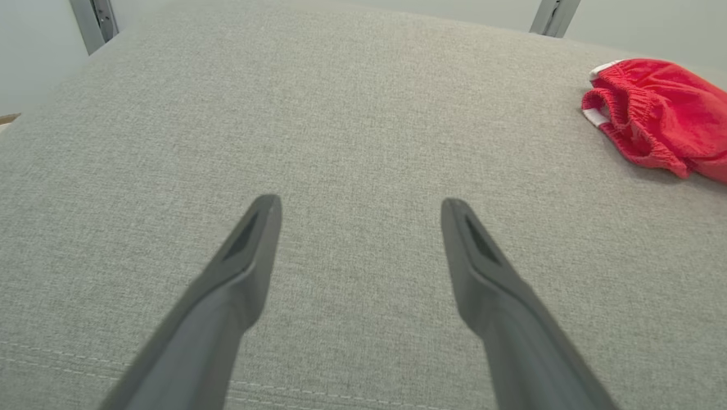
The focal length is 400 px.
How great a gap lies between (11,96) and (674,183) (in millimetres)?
906

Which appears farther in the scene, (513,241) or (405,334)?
(513,241)

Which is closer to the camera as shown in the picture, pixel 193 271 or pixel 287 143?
pixel 193 271

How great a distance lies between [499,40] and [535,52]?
0.043m

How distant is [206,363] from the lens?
66 millimetres

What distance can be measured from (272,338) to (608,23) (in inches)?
37.68

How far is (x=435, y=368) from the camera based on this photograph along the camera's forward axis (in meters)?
0.222

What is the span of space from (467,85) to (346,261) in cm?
22.4

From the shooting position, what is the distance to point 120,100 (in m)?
0.314

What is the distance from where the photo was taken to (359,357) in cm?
22.0

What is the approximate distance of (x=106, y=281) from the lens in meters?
0.219

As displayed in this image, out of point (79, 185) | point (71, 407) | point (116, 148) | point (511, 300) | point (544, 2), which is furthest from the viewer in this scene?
point (544, 2)

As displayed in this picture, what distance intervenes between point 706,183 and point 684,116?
58 millimetres

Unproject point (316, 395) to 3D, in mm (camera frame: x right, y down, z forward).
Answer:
(-24, 100, 213)

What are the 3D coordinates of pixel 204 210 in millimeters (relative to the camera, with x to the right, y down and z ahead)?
(-101, 3, 251)

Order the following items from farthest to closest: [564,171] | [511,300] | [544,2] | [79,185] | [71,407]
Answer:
[544,2] → [564,171] → [79,185] → [71,407] → [511,300]

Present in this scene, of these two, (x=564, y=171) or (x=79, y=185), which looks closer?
(x=79, y=185)

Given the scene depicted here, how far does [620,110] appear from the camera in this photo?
0.324 m

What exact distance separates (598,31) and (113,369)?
1.016 meters

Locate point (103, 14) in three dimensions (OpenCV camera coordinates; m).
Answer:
(-0.599, -0.440, 0.870)

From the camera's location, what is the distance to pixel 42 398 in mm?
206

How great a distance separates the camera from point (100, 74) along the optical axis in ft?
1.133

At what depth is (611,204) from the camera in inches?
11.53
